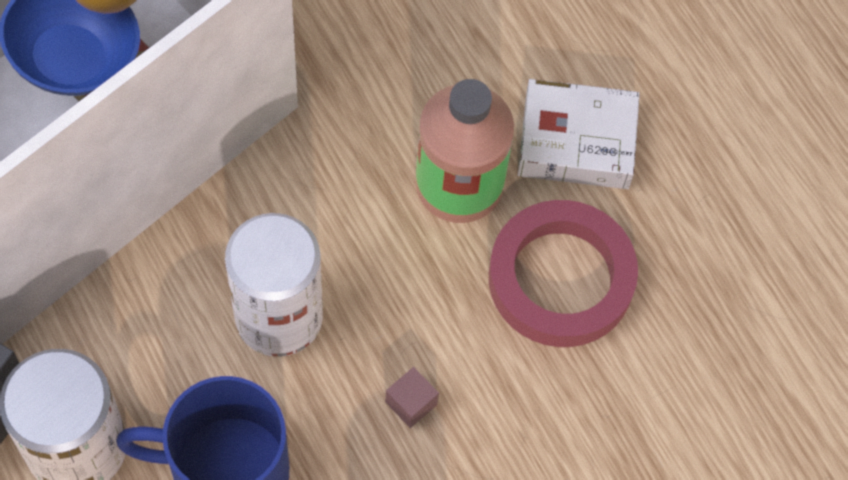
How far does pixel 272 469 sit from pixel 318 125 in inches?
12.70

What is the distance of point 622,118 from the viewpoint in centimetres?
139.7

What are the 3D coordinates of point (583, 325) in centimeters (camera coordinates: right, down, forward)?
(11.9, 6.4, 133.0)

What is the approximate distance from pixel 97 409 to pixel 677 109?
531 millimetres

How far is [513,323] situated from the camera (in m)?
1.344

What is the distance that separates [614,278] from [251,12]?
13.40 inches

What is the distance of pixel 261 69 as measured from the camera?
1319 mm

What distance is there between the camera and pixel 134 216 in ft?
4.401

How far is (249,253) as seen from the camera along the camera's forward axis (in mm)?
1237

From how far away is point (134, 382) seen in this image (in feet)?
4.343

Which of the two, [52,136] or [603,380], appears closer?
[52,136]

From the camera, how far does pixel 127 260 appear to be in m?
1.363

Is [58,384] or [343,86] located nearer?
[58,384]

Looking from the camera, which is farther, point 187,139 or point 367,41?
point 367,41

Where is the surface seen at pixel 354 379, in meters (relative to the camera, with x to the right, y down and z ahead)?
(-0.052, 0.104, 1.331)

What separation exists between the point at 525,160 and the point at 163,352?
12.31 inches

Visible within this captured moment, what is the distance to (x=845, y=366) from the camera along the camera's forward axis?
135.1 cm

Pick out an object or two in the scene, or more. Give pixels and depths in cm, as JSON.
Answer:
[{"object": "mug", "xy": [217, 434], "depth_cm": 130.6}, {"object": "can", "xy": [63, 416], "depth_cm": 119.7}]
